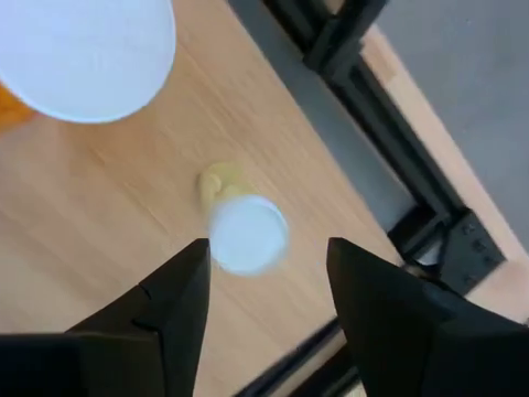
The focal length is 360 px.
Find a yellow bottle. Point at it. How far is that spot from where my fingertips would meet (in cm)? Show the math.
Where the fingertips would meet: at (277, 258), depth: about 10.9 cm
Yellow bottle: at (246, 233), depth: about 11.4 cm
Ahead = object depth - fingertip depth = 11.4 - 10.9 = 0.5 cm
Right of the fingertips: about -0.9 cm
Down from the fingertips: about -0.7 cm
Total distance = sqrt(ahead^2 + right^2 + down^2) = sqrt(0.5^2 + (-0.9)^2 + (-0.7)^2) = 1.2 cm
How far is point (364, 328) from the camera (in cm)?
8.6
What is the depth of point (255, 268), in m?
0.119
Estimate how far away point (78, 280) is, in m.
0.173
